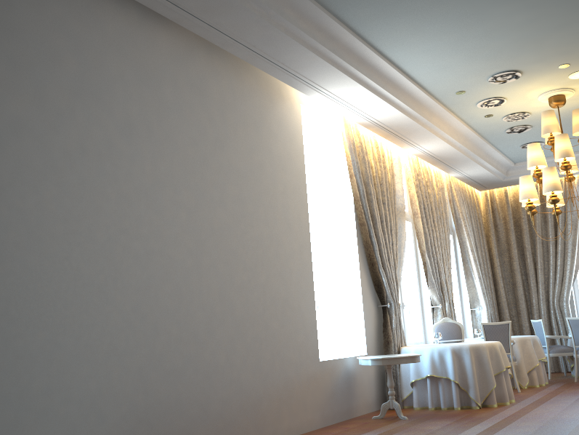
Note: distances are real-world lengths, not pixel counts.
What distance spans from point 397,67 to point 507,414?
4459 mm

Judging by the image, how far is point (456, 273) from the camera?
1369 cm

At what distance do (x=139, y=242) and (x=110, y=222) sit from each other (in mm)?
348

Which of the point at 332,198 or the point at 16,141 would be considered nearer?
the point at 16,141

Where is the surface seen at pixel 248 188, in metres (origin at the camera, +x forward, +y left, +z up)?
(7.08, 0.46, 0.32)

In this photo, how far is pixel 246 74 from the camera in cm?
741

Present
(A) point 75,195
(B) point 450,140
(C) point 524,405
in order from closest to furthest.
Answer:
1. (A) point 75,195
2. (C) point 524,405
3. (B) point 450,140

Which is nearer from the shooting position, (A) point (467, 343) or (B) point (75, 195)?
(B) point (75, 195)

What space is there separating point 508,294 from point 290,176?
8439mm

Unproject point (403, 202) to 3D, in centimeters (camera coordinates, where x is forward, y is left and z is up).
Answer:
(1072, -188, 25)

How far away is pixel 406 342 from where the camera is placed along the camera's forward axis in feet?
35.2

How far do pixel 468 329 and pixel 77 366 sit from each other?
10318 mm

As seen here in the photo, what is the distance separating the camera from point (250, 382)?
6.57 metres

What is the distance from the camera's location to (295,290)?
7.62 meters

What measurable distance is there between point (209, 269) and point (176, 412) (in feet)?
4.56

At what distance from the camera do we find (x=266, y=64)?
23.4ft

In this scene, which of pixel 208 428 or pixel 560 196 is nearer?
pixel 208 428

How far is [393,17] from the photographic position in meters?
6.83

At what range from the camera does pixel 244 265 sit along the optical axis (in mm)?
6801

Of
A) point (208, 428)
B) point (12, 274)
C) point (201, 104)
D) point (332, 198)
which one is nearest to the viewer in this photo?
point (12, 274)

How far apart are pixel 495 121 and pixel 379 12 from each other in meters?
4.66

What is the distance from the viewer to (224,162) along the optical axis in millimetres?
6777

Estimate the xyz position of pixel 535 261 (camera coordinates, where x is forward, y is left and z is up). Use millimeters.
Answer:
(14283, -5370, -961)
